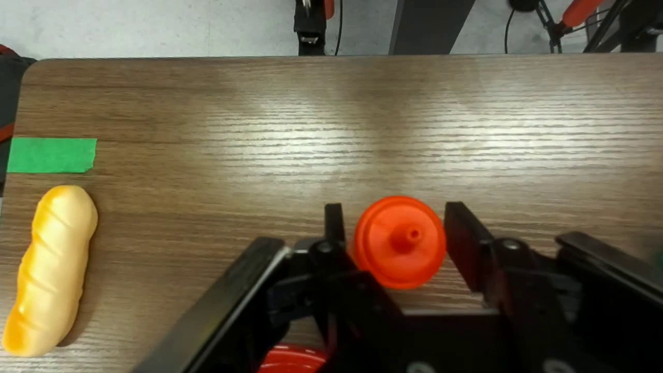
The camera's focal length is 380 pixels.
For this image, determine the depth of the spot at <586, 138>.
approximately 24.3 centimetres
In three-dimensional space, how far apart are the bread roll located at <54, 270> and the spot at <378, 57>?
approximately 23.7 centimetres
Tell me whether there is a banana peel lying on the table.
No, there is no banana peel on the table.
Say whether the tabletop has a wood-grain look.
yes, it does
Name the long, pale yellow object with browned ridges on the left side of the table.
a toy bread roll
Estimate depth: the spot at <242, 173>.
approximately 24.6 centimetres
